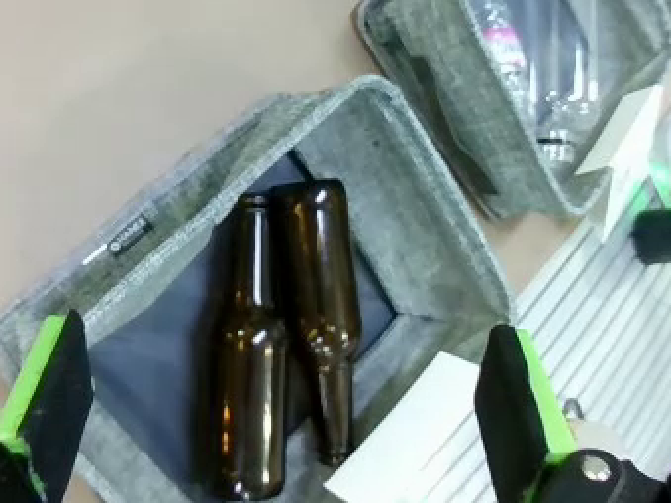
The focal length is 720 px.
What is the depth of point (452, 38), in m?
0.497
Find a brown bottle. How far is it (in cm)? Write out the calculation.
Position in the image: (252, 341)
Edges: (247, 500), (256, 195)
Size in the image = √((256 − 247)² + (500 − 195)²) = 305 px
True size ≈ 20.5 cm
Distance from the camera = focal length × true size / size in the image = 720 × 20.5 / 305 = 48.4 cm
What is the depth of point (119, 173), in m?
0.472
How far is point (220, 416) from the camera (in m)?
0.452
